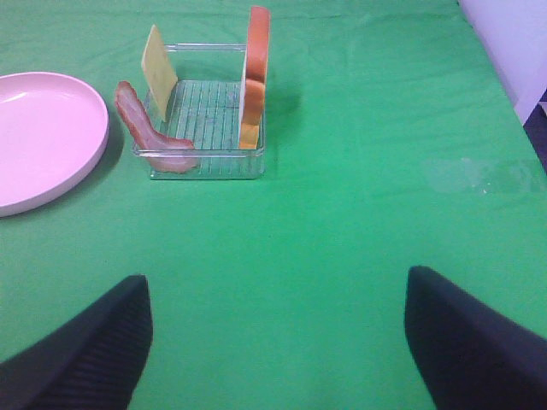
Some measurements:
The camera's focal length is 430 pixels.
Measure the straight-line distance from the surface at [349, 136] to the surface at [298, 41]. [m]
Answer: 0.205 m.
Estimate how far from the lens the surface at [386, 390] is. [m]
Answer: 0.328 m.
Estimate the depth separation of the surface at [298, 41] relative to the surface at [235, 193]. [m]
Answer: 0.181 m.
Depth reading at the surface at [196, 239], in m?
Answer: 0.411 m.
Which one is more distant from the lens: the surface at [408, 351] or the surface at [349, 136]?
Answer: The surface at [349, 136].
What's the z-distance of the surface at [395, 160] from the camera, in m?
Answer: 0.480 m.
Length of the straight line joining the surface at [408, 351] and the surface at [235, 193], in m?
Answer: 0.220 m.
